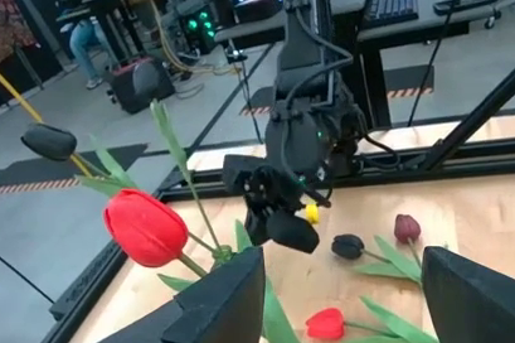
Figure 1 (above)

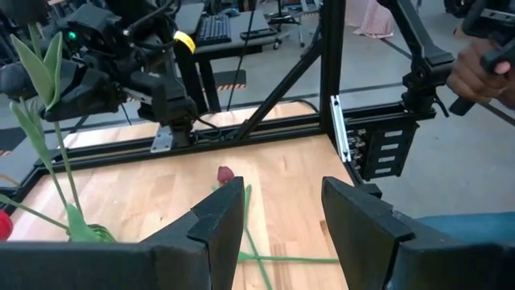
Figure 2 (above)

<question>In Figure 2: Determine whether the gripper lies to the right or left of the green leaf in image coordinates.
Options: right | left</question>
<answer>right</answer>
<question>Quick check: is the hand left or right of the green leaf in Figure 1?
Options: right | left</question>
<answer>left</answer>
